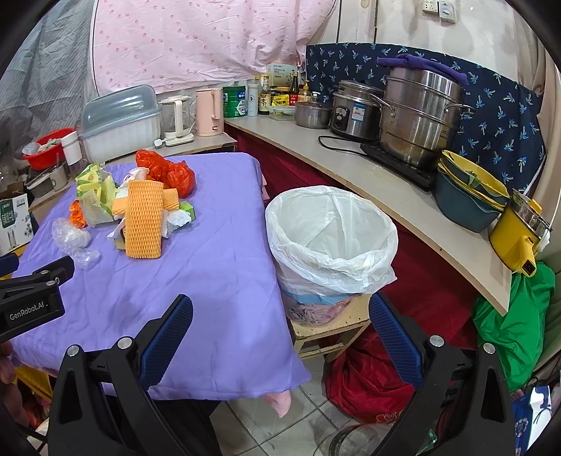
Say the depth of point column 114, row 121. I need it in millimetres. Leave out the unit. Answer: 603
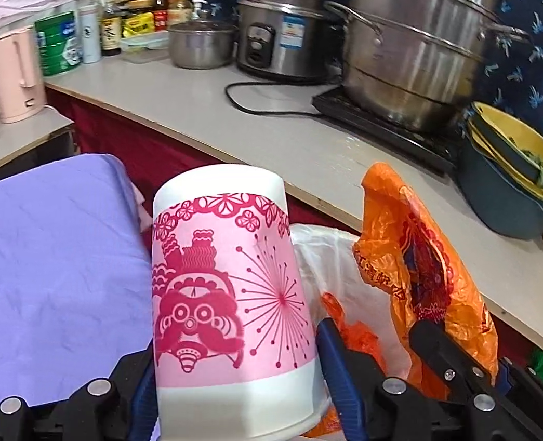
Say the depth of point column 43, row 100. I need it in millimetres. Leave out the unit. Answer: 652
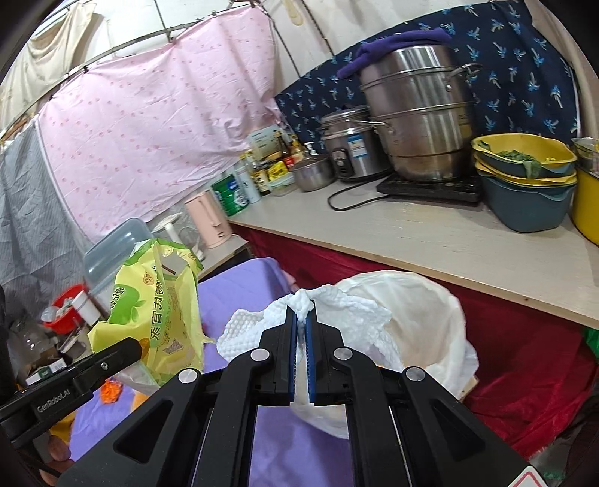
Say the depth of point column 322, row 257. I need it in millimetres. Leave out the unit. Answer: 702
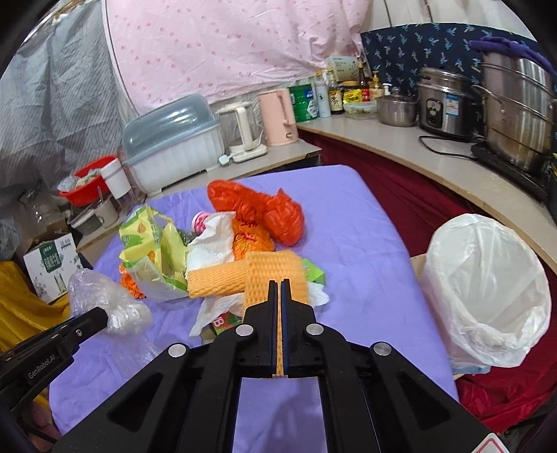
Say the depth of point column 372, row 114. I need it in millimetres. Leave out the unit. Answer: 820
